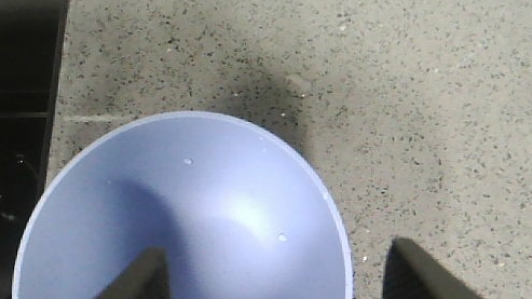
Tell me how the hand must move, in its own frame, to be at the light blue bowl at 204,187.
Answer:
Left by 1.6 in / down by 2.3 in / forward by 6.8 in.
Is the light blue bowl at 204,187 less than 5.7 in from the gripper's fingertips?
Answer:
No.
